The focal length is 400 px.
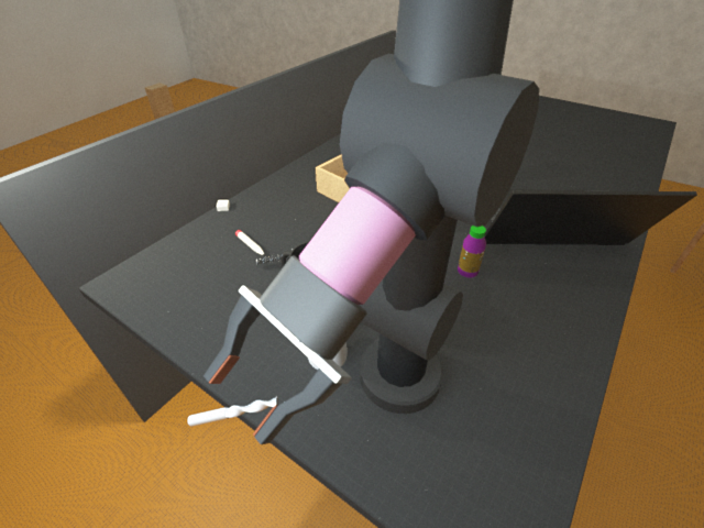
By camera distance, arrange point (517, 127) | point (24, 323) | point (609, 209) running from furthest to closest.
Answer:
point (24, 323)
point (609, 209)
point (517, 127)

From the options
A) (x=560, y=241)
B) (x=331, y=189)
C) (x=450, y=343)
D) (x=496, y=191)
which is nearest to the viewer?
(x=496, y=191)

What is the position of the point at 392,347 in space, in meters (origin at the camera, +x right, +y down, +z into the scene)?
(0.059, 0.121, 0.588)

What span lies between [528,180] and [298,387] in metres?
0.915

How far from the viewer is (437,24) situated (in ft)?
0.878

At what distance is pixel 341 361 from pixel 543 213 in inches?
20.28

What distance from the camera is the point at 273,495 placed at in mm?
1358

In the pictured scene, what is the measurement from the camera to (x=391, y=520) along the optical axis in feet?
1.764

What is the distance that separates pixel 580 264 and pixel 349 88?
1.302 meters

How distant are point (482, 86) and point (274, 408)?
26.6 cm

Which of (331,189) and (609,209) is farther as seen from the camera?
(331,189)

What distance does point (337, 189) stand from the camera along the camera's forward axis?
1.088 metres

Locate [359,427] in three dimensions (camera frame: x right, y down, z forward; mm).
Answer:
(11, 257, 634)

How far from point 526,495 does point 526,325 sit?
318 mm

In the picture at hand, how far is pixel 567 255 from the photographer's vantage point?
0.938 m

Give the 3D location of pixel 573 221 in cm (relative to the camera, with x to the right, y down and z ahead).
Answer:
(47.5, -9.1, 86.5)

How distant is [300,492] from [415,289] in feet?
3.823

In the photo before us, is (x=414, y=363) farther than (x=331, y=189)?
No

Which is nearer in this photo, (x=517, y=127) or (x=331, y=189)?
(x=517, y=127)

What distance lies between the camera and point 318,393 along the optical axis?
286 millimetres

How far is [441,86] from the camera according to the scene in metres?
0.274

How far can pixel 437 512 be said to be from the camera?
0.545 metres

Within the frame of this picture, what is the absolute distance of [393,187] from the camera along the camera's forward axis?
280mm
